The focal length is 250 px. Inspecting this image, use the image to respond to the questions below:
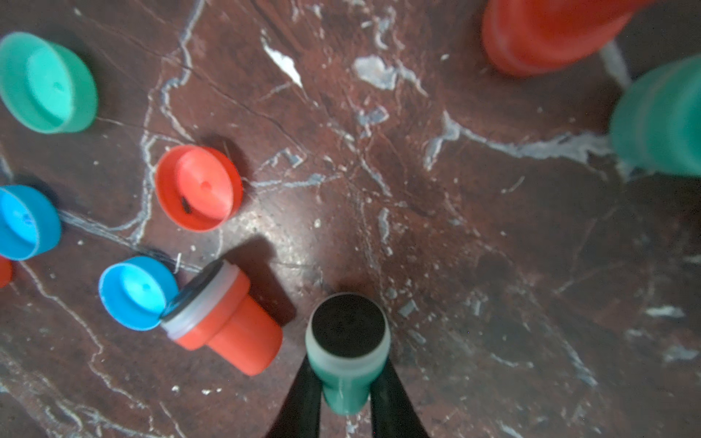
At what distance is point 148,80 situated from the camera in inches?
3.15

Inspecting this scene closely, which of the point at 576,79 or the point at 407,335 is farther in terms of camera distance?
the point at 407,335

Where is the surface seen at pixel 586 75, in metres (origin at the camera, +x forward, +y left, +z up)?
(0.067, -0.067, 0.036)

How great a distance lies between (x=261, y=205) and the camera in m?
0.087

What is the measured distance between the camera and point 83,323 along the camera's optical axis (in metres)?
0.110

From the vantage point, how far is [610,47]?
0.214 feet

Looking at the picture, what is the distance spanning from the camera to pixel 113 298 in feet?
0.316

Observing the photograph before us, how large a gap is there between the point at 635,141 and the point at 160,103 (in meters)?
0.140

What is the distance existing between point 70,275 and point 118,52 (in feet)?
0.289

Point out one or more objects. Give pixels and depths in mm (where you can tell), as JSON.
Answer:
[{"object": "green stamp", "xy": [347, 341], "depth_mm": 72}, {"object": "red cap", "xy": [199, 187], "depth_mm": 85}, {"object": "blue cap", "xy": [138, 292], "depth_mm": 100}, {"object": "red stamp", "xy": [224, 326], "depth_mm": 74}, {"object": "green cap", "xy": [48, 81]}]

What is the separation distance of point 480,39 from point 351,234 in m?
0.065

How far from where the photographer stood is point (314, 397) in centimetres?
7.0

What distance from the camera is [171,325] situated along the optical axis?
70 mm

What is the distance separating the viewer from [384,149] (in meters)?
0.078

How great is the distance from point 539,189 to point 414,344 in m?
0.066

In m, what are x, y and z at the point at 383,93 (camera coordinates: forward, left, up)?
(0.074, -0.011, 0.034)

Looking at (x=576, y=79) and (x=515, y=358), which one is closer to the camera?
(x=576, y=79)
